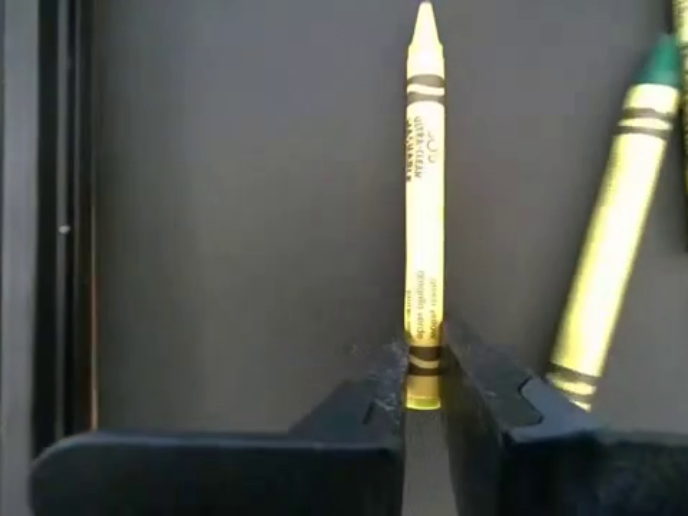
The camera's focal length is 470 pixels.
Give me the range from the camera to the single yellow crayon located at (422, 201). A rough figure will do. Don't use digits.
ten centimetres
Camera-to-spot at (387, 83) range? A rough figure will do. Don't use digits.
eleven centimetres
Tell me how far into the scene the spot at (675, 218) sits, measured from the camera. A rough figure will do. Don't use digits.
ten centimetres
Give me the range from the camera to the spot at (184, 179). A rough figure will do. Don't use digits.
eleven centimetres
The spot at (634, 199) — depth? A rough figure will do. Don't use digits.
ten centimetres
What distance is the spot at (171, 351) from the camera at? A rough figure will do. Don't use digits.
eleven centimetres
